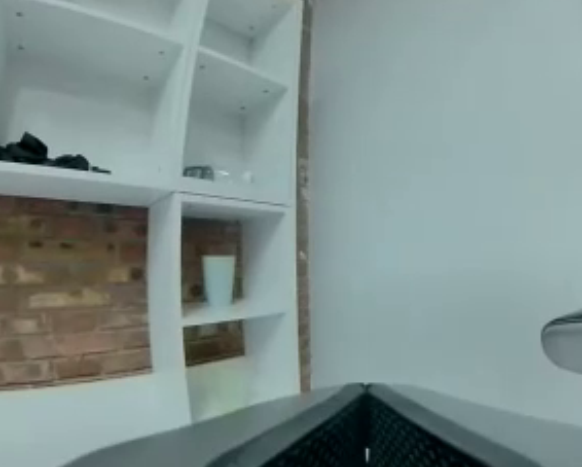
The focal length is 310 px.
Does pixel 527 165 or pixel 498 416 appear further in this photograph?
pixel 527 165

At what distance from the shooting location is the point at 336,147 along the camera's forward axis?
113.0 centimetres

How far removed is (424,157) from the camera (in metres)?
0.837

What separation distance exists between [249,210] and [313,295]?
557 millimetres

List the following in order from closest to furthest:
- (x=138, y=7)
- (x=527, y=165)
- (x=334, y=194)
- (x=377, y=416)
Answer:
(x=377, y=416) < (x=527, y=165) < (x=138, y=7) < (x=334, y=194)

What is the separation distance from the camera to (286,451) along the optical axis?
0.067 metres

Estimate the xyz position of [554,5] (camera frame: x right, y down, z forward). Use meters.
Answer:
(0.657, -0.639, 0.521)

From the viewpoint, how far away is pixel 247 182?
739 mm

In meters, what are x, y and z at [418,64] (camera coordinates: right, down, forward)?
(0.384, -0.552, 0.863)

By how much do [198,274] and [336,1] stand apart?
4.162ft

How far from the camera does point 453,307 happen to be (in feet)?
2.450

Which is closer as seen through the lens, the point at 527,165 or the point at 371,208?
the point at 527,165

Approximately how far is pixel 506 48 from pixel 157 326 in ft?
3.745

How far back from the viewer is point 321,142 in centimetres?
119.5

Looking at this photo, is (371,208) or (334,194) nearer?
(371,208)

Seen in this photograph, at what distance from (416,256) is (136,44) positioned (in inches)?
34.92

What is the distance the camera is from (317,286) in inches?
46.24

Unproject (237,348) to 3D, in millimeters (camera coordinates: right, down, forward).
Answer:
(-186, 378, 1015)

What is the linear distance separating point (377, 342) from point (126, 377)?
74.8cm

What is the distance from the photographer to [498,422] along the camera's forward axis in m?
0.063

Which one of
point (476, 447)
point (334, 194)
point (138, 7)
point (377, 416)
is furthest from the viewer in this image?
point (334, 194)

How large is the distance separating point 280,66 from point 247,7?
0.793ft

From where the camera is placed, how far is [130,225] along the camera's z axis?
0.850 metres
